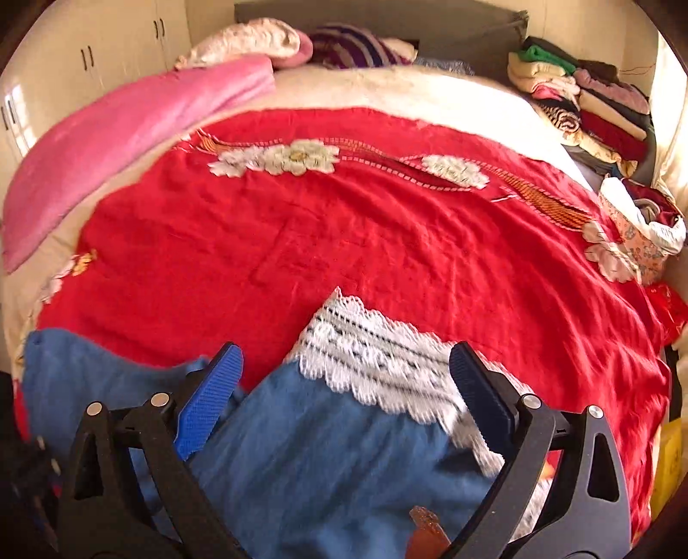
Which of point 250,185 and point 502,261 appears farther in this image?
point 250,185

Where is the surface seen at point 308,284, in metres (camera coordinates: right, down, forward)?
(-0.030, 0.008, 0.220)

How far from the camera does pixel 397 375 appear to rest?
15.9 cm

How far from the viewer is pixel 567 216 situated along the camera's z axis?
0.264 metres

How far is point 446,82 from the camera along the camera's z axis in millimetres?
822

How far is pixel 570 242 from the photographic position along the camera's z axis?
23.7 centimetres

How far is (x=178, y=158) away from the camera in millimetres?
384

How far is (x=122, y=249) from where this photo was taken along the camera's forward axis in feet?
0.817

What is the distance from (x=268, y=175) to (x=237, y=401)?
0.905ft

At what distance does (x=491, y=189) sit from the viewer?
30.8cm

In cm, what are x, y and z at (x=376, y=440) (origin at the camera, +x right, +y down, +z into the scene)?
(1.9, 9.5, 12.9)

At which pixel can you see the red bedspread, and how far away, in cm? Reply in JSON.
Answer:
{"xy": [344, 241], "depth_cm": 24.7}

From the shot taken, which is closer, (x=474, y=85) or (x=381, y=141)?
(x=381, y=141)

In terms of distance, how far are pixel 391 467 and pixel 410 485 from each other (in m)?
0.018

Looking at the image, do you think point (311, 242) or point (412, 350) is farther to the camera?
point (311, 242)

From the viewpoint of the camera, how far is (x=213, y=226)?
261 mm

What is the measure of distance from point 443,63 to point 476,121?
114.3 centimetres

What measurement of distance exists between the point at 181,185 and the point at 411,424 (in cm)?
39.1
